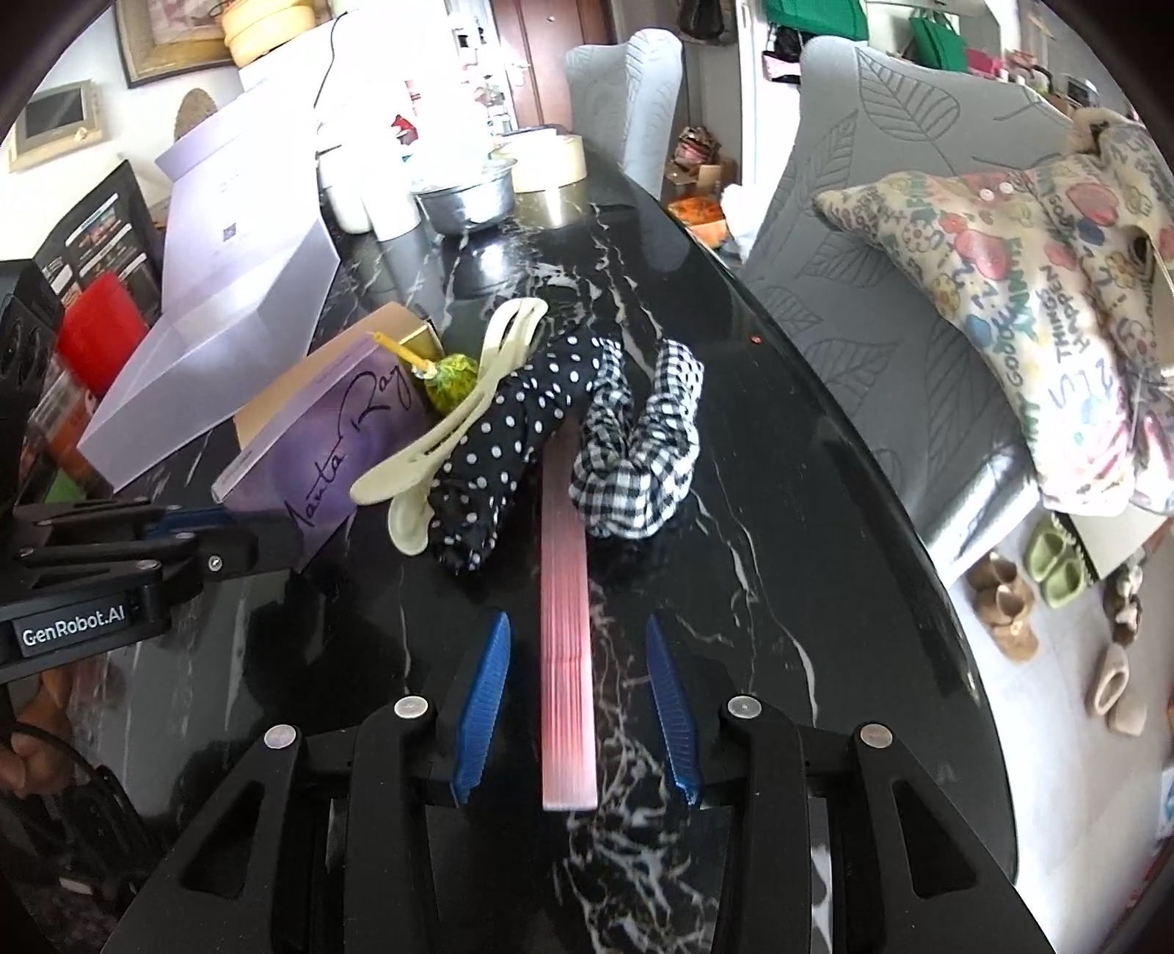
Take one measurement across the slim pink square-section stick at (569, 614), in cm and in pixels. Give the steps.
Physical size ≈ 1.4 cm
Edge pixels: (540, 615), (589, 614)
Size in the image = √((589 - 540)² + (615 - 614)²) = 49 px
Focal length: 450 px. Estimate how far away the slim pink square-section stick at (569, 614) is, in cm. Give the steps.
Distance = focal length · physical size / size in the image = 450 · 1.4 / 49 = 12.9 cm
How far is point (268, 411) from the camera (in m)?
0.165
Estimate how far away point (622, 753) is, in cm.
11.0
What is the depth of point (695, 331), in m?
0.211
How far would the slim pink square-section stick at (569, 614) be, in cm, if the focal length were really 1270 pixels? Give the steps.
Distance = focal length · physical size / size in the image = 1270 · 1.4 / 49 = 36.3 cm
